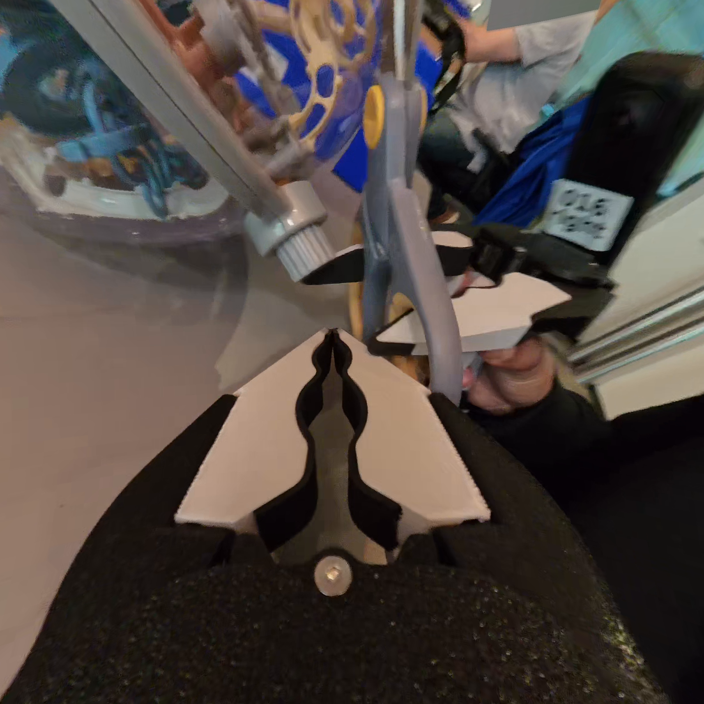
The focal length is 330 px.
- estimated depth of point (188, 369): 15.2 cm
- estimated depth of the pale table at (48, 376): 11.8 cm
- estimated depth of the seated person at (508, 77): 146.3 cm
